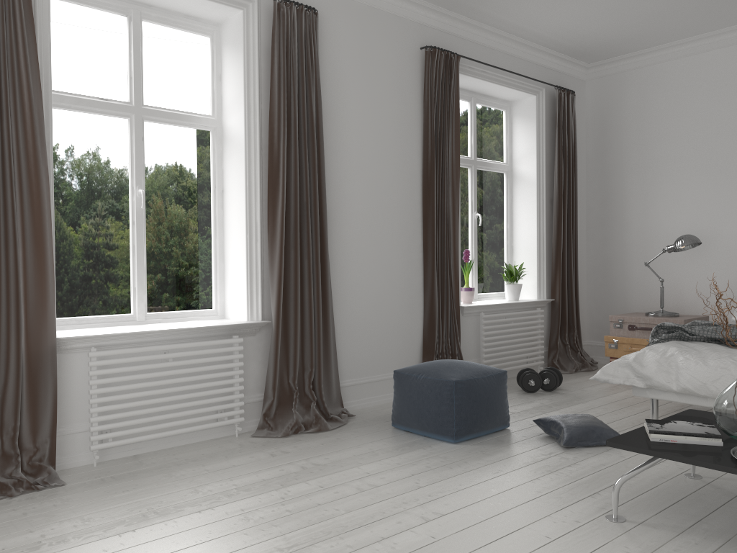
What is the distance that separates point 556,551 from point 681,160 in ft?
15.4

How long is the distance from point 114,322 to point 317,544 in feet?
6.69

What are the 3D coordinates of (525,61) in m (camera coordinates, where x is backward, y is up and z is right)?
(-5.87, 1.98, 1.44)

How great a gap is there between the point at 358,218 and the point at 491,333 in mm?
1658

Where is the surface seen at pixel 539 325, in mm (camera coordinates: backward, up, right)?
(-5866, -453, 1571)

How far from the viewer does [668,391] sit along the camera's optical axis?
12.1 feet

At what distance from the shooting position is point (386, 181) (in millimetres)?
4727

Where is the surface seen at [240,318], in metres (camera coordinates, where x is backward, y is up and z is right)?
(-4.05, -0.27, -0.81)

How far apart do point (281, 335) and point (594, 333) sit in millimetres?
3827

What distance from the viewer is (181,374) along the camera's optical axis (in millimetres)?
3676

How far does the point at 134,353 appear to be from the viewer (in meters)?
3.39

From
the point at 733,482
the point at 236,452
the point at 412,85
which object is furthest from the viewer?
the point at 412,85

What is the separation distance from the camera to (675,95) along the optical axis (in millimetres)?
5894

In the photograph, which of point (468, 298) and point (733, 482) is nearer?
point (733, 482)

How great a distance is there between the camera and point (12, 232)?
296cm

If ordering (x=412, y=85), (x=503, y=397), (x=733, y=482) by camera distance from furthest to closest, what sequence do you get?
(x=412, y=85) > (x=503, y=397) > (x=733, y=482)

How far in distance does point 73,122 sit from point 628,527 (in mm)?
3443

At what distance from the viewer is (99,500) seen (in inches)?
111

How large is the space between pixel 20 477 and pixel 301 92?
2.65m

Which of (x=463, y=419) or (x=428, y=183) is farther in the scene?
(x=428, y=183)

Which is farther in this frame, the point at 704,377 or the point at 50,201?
the point at 704,377

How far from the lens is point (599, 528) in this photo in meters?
2.45

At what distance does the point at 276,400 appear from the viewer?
3971mm
